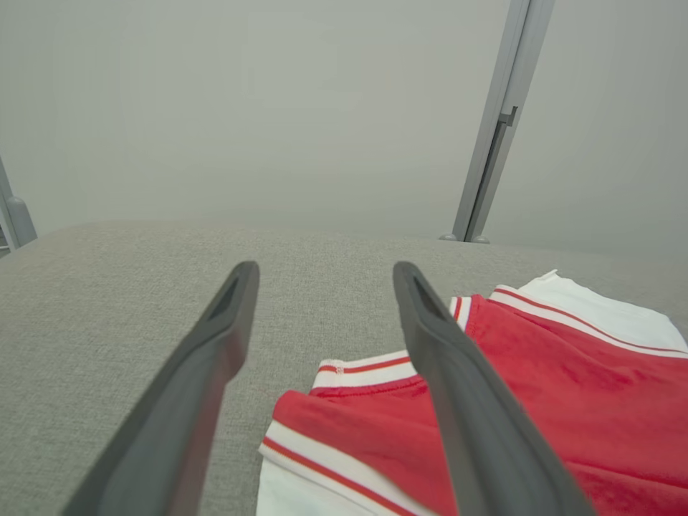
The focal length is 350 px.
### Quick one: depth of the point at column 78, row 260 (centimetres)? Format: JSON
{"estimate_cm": 34.4}

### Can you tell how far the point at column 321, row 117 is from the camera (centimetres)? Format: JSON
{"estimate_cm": 63.1}

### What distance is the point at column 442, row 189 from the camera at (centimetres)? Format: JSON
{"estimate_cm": 69.2}

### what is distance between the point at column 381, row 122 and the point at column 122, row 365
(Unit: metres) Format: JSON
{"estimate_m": 0.556}

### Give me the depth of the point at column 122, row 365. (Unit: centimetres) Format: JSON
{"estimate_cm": 23.1}

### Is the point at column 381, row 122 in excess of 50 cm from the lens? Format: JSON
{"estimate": true}

